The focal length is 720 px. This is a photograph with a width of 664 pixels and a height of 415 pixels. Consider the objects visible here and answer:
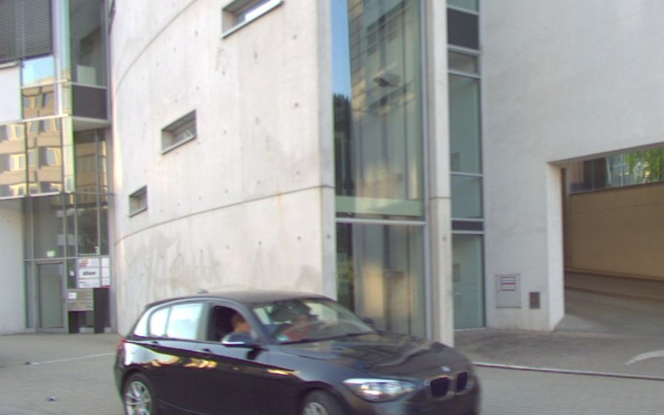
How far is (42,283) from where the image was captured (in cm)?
2527

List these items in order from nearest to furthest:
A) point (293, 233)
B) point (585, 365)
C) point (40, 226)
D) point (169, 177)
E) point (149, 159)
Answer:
point (585, 365)
point (293, 233)
point (169, 177)
point (149, 159)
point (40, 226)

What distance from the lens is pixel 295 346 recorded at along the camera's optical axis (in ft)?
24.3

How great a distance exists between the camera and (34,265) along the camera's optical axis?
24373 mm

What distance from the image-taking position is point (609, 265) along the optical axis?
2368 centimetres

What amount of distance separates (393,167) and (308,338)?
7161 millimetres

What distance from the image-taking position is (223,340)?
724cm

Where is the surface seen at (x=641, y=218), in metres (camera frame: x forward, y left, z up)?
(22.86, -10.22, -0.30)

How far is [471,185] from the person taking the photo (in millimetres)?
16627

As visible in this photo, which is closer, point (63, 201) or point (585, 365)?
point (585, 365)

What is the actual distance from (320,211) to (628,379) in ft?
16.4

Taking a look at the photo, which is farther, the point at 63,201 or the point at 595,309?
the point at 63,201

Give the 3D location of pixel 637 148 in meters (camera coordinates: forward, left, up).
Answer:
(13.43, -5.88, 1.12)

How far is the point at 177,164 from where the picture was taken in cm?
1533

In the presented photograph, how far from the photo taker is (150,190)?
16969 millimetres

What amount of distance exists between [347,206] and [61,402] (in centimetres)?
495

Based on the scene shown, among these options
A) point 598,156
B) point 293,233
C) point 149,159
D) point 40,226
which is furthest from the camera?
point 40,226

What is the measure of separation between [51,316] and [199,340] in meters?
19.1

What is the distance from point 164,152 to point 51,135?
26.7 ft

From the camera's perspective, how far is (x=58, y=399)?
10.2 metres

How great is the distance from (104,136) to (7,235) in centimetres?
431

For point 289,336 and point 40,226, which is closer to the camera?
point 289,336

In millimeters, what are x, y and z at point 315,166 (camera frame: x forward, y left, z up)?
(11078, 215, 587)
